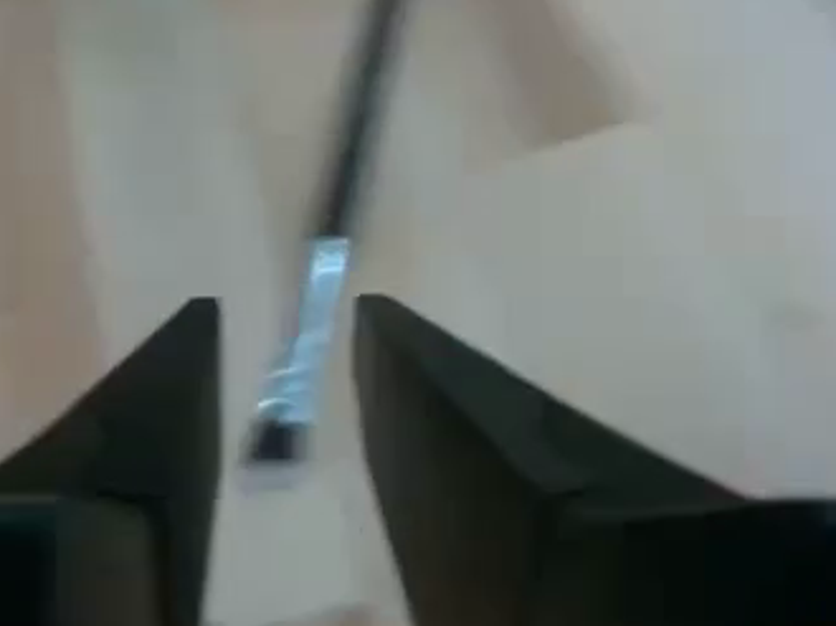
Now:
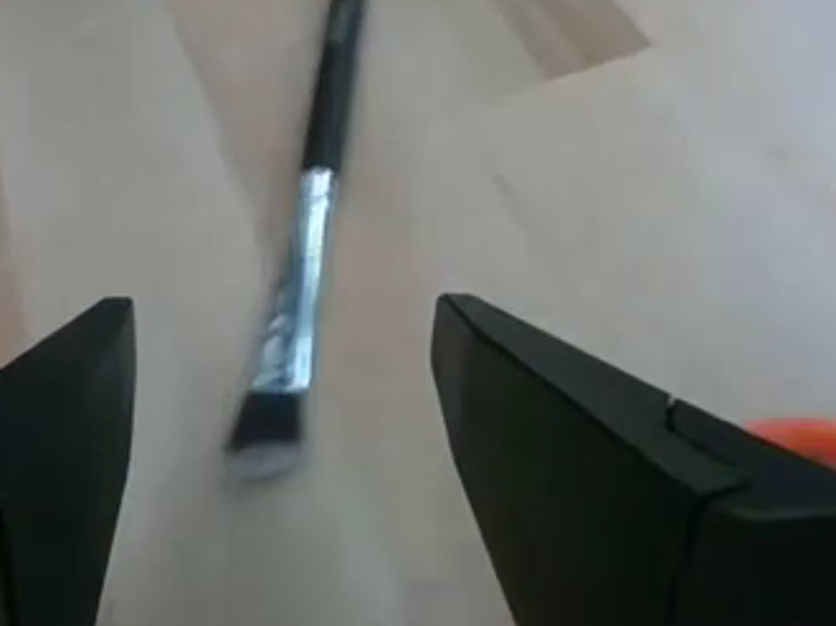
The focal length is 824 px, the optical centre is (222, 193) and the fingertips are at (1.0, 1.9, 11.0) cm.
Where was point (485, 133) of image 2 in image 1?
[480, 199]
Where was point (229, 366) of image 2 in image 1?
[251, 397]
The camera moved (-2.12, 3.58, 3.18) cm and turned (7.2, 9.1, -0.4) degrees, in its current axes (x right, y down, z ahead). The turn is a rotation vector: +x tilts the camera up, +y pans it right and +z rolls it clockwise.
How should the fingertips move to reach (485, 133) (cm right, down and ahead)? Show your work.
Match in image 1: (480, 199)
Lens distortion: small
Without the rotation = (480, 199) rotated by (-7.2, -9.1, 0.4) degrees = (343, 303)
Disparity in y = 303 - 133 = 170 px
Pixels from centre = 303 - 193 = 110 px
Depth = (focal length * move down - pixels from centre * move ahead) / disparity = (824 * 3.58 - 110 * 3.18) / 170 = (2949.92 - 349.8) / 170 = 2600.12 / 170 = 15.3 cm
Right of the camera = (x - centre x) * depth / focal length = (485 - 222) * 15.3 / 824 = 4.9 cm
Down from the camera = (y - centre y) * depth / focal length = (133 - 193) * 15.3 / 824 = -1.1 cm
Offset = (right, down, depth) - fingertips = (4.9, -1.1, 15.3) - (1.0, 1.9, 11.0) = (3.9, -3.0, 4.3) cm
Would closing now pinch that exact spot? no
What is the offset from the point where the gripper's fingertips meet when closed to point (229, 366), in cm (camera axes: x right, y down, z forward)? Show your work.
Match in image 1: (251, 397)
Lens distortion: small
Without the rotation = (251, 397) rotated by (-7.2, -9.1, 0.4) degrees = (116, 513)
Disparity in y = 513 - 366 = 147 px
Pixels from centre = 513 - 193 = 320 px
Depth = (focal length * move down - pixels from centre * move ahead) / disparity = (824 * 3.58 - 320 * 3.18) / 147 = (2949.92 - 1017.6) / 147 = 1932.32 / 147 = 13.1 cm
Right of the camera = (x - centre x) * depth / focal length = (229 - 222) * 13.1 / 824 = 0.1 cm
Down from the camera = (y - centre y) * depth / focal length = (366 - 193) * 13.1 / 824 = 2.8 cm
Offset = (right, down, depth) - fingertips = (0.1, 2.8, 13.1) - (1.0, 1.9, 11.0) = (-0.9, 0.9, 2.1) cm
Would closing now pinch that exact spot? no
